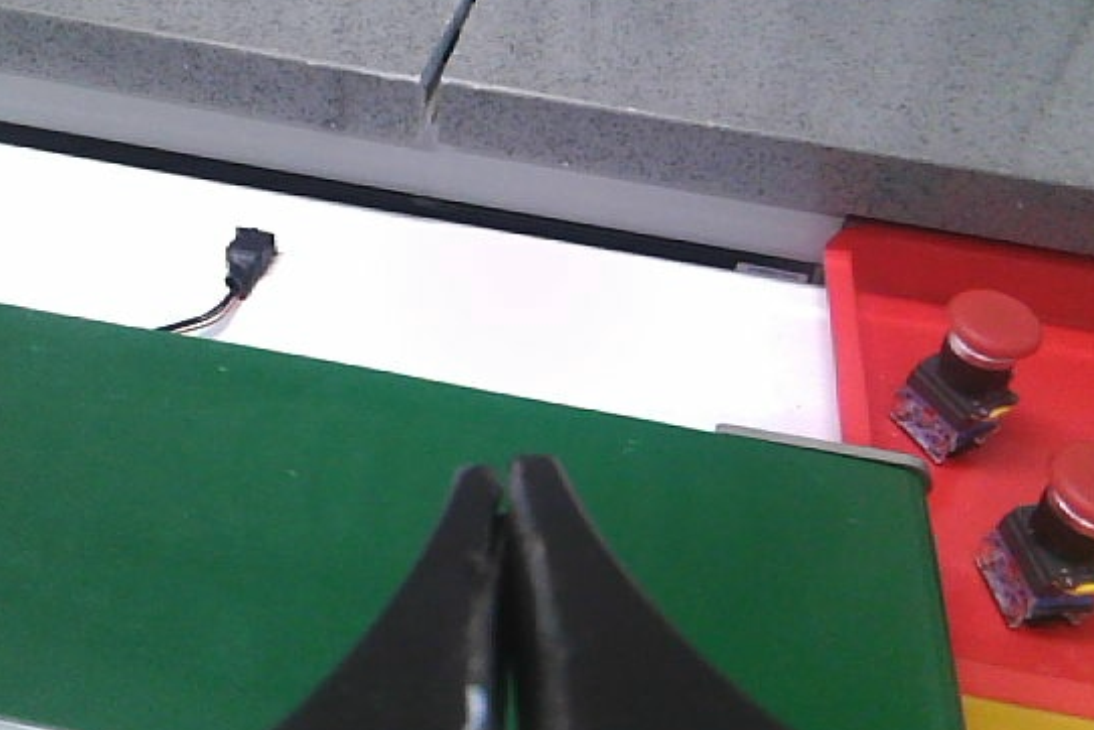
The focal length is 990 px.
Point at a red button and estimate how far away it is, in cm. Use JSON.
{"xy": [994, 323], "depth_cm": 41.1}
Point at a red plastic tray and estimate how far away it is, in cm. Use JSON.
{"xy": [895, 277], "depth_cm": 52.2}
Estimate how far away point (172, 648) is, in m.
0.29
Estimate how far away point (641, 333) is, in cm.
50.1
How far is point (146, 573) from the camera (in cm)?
31.2
